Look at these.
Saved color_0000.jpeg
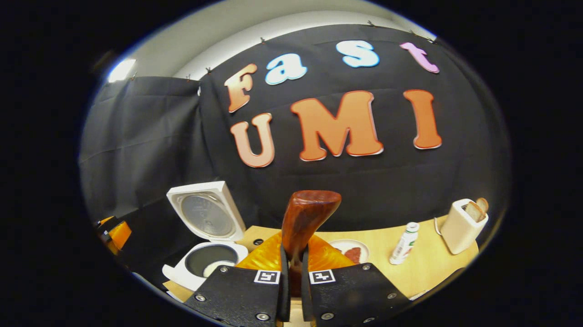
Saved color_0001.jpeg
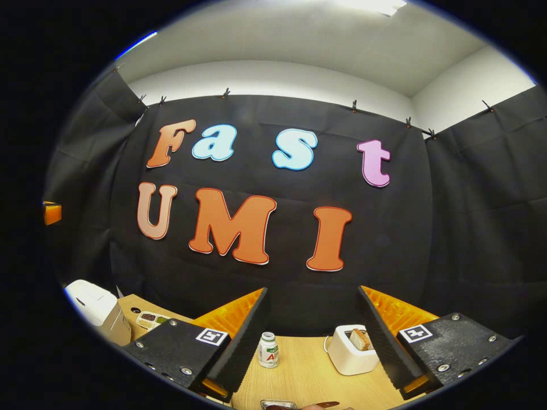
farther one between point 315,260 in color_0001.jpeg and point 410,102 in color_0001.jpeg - Point 410,102 in color_0001.jpeg
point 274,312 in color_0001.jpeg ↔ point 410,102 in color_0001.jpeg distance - 287 cm
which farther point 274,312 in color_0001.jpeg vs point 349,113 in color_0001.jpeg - Point 349,113 in color_0001.jpeg
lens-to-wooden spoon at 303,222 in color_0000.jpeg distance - 8 cm
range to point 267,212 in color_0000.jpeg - 89 cm
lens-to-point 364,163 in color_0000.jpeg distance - 57 cm
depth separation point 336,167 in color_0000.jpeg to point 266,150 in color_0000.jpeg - 13 cm
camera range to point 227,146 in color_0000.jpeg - 88 cm
